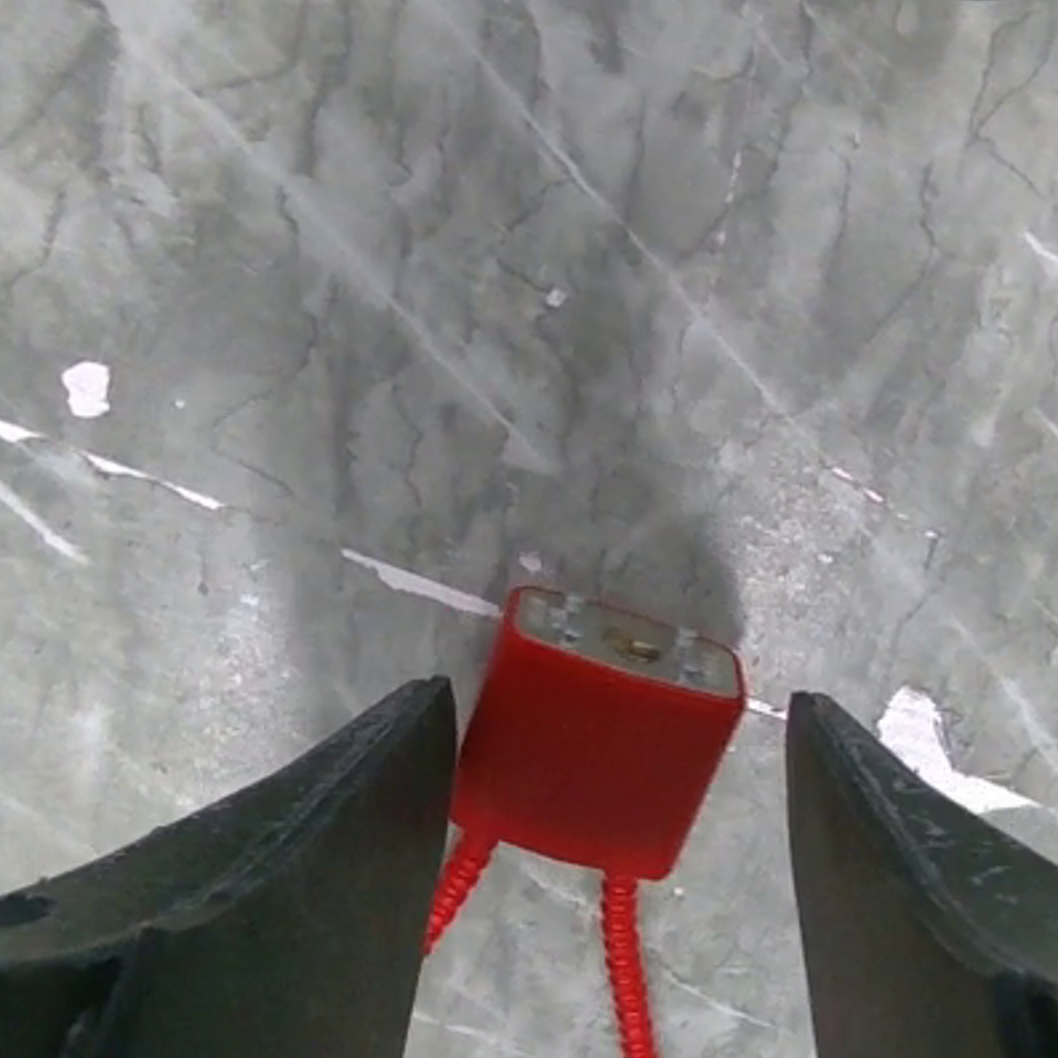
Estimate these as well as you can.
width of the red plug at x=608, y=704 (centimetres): 3.3
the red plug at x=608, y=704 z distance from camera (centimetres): 15.1
